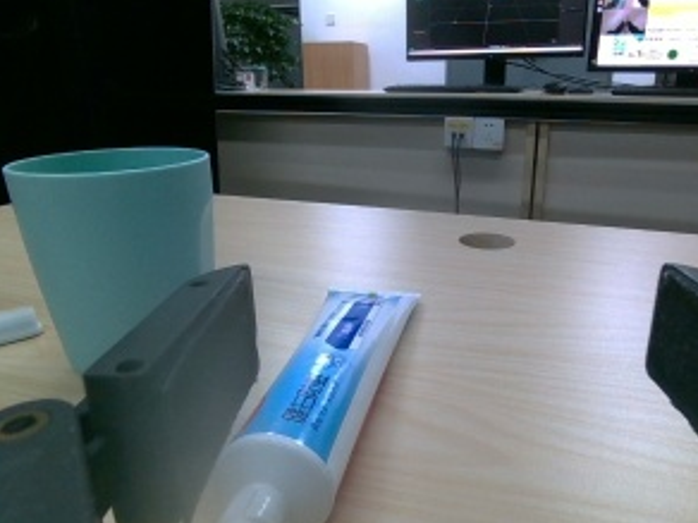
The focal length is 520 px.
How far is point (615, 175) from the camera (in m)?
1.404
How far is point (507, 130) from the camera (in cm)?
144.1
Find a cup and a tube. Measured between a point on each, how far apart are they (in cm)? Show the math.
Cup: at (111, 206), depth ≈ 21.1 cm
Tube: at (283, 462), depth ≈ 14.9 cm
Difference in the image plane ≈ 11.7 cm
Depth difference = 21.1 - 14.9 = 6.2 cm
Straight-line distance = √(difference in the image plane² + depth difference²) = √(11.7² + 6.2²) = 13.2 cm
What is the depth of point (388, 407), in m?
0.228
